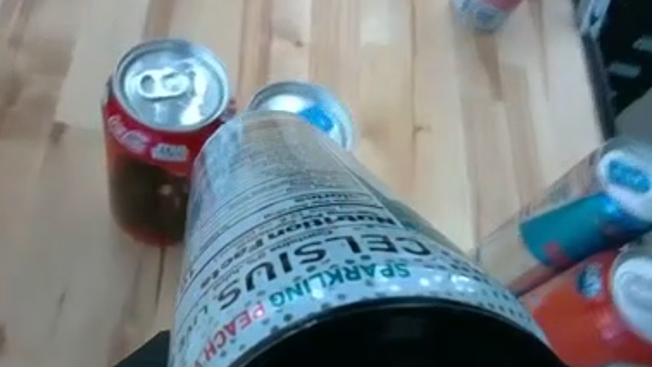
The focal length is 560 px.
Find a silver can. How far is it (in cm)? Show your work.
Location: (304, 99)
Opposite edges: (263, 88), (354, 126)
Span in the image = √((354 - 263)² + (126 - 88)²) = 99 px
Real span ≈ 4.6 cm
Depth = focal length · real span / span in the image = 560 · 4.6 / 99 = 26.0 cm
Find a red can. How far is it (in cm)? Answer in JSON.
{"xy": [621, 309], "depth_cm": 27.4}
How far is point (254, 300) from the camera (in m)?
0.069
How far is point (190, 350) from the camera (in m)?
0.072
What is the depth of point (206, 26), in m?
0.441
